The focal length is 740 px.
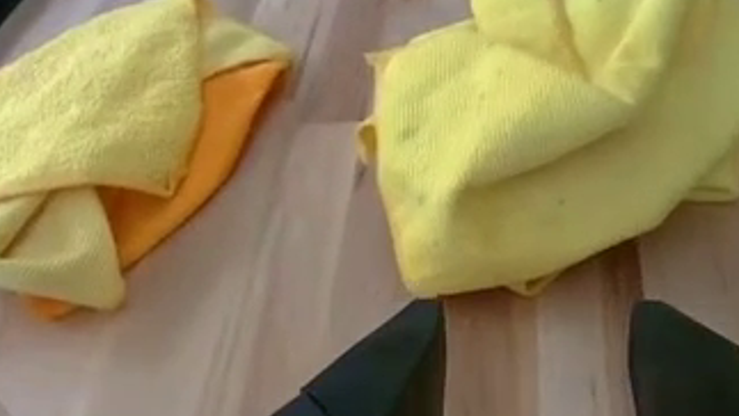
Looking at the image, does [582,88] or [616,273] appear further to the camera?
[616,273]

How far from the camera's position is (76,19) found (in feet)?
1.80

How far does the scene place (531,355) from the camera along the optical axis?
0.28 metres

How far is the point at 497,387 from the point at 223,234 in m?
0.16

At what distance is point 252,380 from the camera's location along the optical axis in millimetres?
304

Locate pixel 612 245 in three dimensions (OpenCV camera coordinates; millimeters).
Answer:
(98, 15, 289)

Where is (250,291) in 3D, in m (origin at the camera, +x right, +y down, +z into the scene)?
(-0.051, 0.037, 0.337)

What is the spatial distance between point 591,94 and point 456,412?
5.05 inches

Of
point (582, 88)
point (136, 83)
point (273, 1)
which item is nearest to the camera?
point (582, 88)

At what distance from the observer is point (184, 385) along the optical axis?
0.31 m

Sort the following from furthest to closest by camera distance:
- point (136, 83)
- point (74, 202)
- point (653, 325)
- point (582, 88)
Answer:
point (136, 83)
point (74, 202)
point (582, 88)
point (653, 325)

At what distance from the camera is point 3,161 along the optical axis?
0.36 metres

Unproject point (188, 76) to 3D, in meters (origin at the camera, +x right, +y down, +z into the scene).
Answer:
(-0.092, -0.068, 0.402)

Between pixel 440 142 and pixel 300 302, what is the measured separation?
0.304 ft

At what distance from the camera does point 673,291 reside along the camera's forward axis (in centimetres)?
28.8

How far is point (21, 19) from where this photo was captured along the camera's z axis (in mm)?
563

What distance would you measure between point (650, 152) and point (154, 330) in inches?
8.75

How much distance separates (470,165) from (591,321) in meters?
0.08

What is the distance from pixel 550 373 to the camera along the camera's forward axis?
27.6cm

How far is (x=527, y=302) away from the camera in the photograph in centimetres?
30.1

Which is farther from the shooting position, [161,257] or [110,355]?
[161,257]

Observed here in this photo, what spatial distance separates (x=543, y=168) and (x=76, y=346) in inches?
8.35

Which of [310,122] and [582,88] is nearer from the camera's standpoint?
[582,88]
